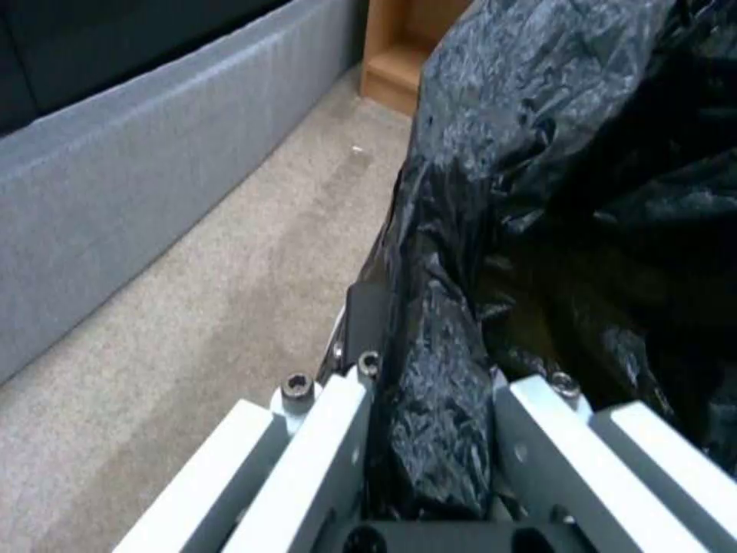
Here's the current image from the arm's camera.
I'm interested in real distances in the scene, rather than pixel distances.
(1) Pixel <134, 455> to pixel <21, 360>, how far? Roughly is fine.
Solution: Just about 6 inches.
(2) What's the depth of pixel <21, 360> in this frame? Roughly is fine.
Solution: Pixel <21, 360> sits about 16 inches away.
(3) Figure out whether pixel <216, 54> or pixel <17, 75> is nearer the camera.
Solution: Pixel <17, 75> is closer to the camera.
(4) Find the depth of pixel <90, 110>. Roughly is fine.
Solution: I'd say 16 inches.
(5) How far is it from pixel <216, 54> over to pixel <17, 75>? Roughly is fine.
Solution: roughly 10 inches
(6) What's the depth to pixel <114, 342>? Roughly is fine.
Solution: About 18 inches.
(7) Compute the depth of pixel <134, 455> in camera coordinates. Roughly is fine.
Solution: Looks like 16 inches.
